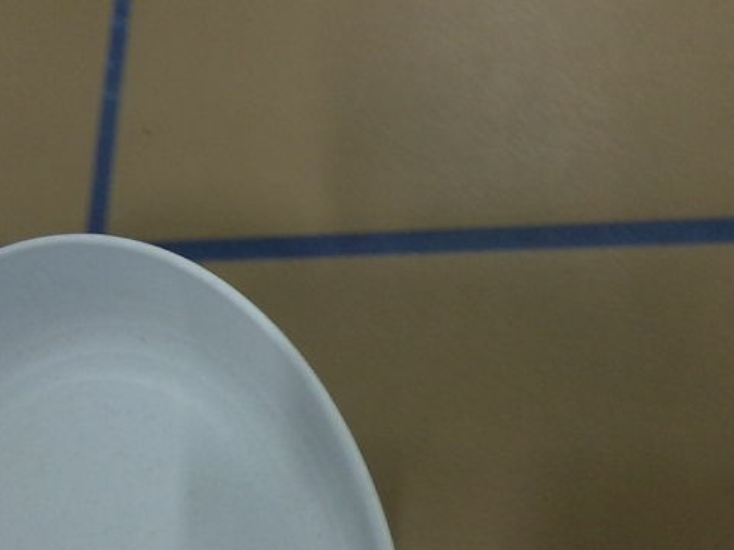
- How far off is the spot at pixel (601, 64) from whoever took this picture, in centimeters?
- Looks like 29.3 cm.
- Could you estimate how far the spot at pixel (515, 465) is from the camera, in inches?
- Looks like 10.1 in.
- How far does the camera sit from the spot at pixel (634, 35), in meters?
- The spot at pixel (634, 35) sits about 0.295 m away.
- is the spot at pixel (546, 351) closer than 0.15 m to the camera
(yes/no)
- no
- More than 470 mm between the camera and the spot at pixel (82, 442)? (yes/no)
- no
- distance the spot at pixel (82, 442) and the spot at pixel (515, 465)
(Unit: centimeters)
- Approximately 15.0 cm.
